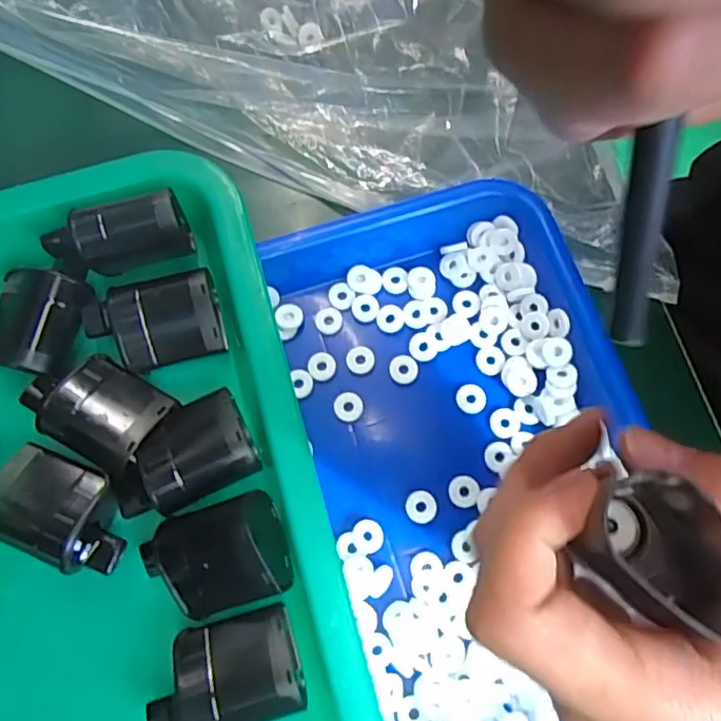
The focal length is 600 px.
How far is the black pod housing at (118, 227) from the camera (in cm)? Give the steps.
Edge pixels: (48, 253), (187, 221)
True span ≈ 6.0 cm
Apparent span = √((187 - 48)² + (253 - 221)²) = 143 px
Distance = focal length × true span / apparent span = 600 × 6.0 / 143 = 25.2 cm
